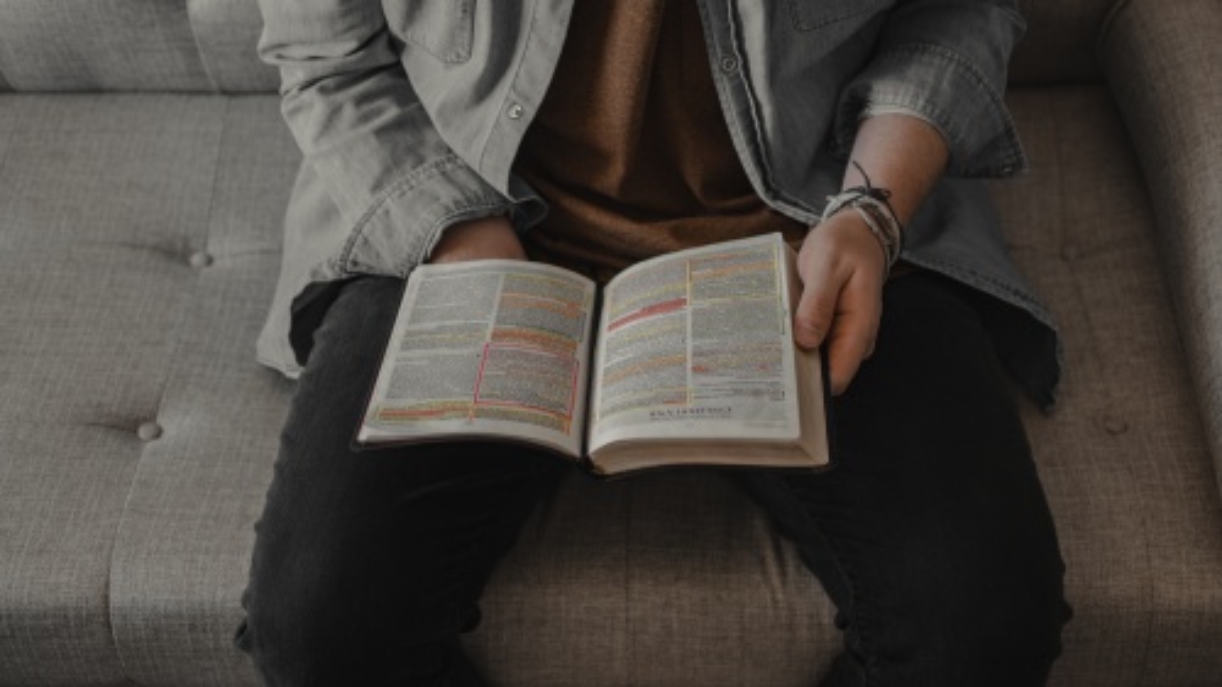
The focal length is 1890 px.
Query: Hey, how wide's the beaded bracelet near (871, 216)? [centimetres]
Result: Around 5.2 centimetres
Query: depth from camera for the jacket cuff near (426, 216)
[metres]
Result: Around 1.254 metres
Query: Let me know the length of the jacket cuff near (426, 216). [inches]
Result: Around 5.3 inches
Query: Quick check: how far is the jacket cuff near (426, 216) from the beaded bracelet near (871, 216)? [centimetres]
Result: Around 29.2 centimetres
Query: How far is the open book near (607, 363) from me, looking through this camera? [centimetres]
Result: Around 115.6 centimetres
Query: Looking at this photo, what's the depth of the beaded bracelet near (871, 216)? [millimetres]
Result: Around 1213 millimetres
